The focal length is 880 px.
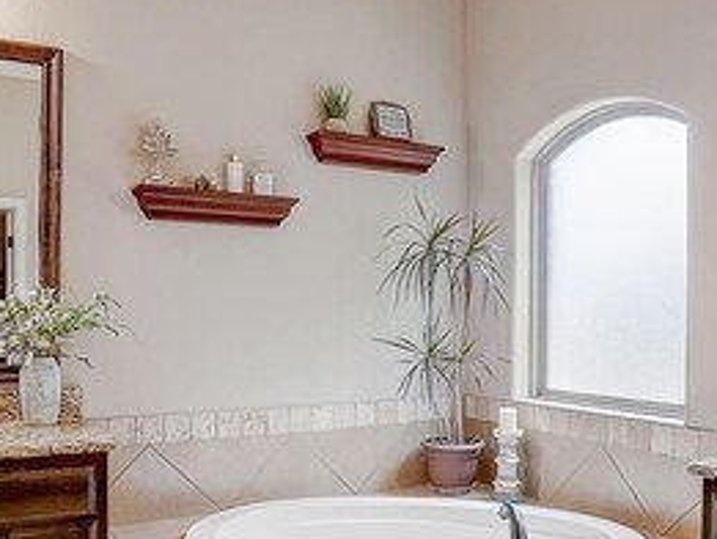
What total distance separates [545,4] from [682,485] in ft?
6.42

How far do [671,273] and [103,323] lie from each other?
80.4 inches

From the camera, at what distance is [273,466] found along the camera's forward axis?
3450 mm

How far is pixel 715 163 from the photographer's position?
280 centimetres

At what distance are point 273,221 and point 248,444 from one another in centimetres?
87

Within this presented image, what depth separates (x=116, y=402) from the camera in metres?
3.19

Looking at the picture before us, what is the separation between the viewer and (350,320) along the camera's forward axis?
367 cm

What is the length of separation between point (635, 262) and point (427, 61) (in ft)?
4.31

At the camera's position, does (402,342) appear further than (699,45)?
Yes

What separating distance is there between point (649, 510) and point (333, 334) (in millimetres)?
1416

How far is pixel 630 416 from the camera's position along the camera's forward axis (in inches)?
122

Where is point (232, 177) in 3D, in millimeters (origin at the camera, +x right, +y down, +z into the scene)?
(-469, -344, 3386)

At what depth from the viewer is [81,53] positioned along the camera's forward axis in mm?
3202

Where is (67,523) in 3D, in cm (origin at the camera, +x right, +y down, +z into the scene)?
(-83, 73, 255)

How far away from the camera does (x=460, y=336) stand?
3.90 m

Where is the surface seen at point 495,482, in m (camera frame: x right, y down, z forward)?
(0.56, 0.86, 3.46)

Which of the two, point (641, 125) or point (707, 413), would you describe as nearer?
point (707, 413)

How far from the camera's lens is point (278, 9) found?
3.57 m

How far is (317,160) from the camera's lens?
11.8 feet

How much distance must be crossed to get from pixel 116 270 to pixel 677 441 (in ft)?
6.72

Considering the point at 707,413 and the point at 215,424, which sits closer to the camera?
the point at 707,413
